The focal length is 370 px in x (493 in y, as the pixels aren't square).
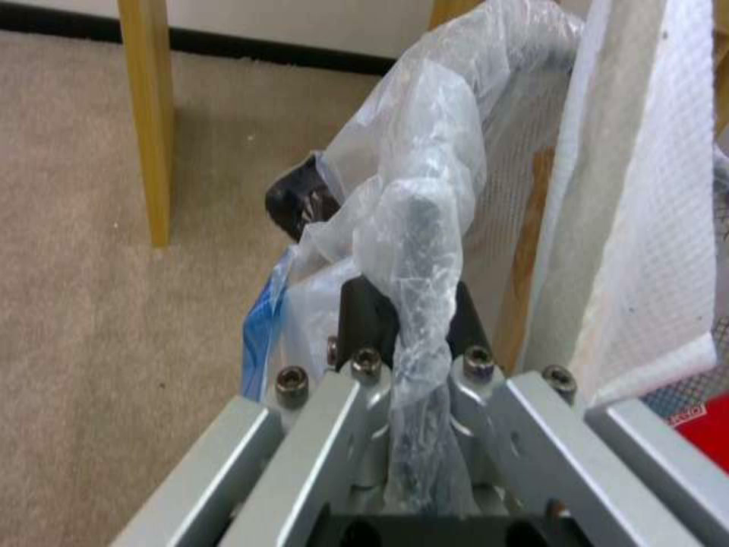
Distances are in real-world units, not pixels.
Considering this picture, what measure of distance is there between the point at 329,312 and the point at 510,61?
0.101 m

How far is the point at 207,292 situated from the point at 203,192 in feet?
0.673

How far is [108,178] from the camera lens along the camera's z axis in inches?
26.76

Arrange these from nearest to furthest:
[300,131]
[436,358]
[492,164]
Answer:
[436,358] < [492,164] < [300,131]

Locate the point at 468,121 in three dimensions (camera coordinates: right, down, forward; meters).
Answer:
(0.035, -0.039, 0.126)

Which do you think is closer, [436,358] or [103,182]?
[436,358]

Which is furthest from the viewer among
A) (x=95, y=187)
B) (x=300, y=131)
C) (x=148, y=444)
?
(x=300, y=131)

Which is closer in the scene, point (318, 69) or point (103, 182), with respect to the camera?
point (103, 182)

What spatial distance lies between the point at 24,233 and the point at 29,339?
0.163m

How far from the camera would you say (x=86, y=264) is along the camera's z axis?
0.575 metres

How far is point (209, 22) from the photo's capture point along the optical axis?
1.037 m

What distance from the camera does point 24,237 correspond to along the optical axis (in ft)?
1.917

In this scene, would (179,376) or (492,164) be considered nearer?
(492,164)

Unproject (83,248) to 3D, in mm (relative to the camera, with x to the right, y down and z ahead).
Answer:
(-452, -32, 591)

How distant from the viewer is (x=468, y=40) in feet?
0.437

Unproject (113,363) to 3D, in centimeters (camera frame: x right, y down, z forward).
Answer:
(-33.9, 9.0, 49.6)

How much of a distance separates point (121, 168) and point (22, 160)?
0.162m

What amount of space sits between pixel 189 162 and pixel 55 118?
286 millimetres

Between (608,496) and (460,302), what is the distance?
0.061 metres

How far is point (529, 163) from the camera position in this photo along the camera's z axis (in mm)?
161

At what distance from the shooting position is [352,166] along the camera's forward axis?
0.184 meters

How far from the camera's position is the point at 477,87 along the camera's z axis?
132 millimetres

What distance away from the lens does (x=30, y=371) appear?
19.17 inches
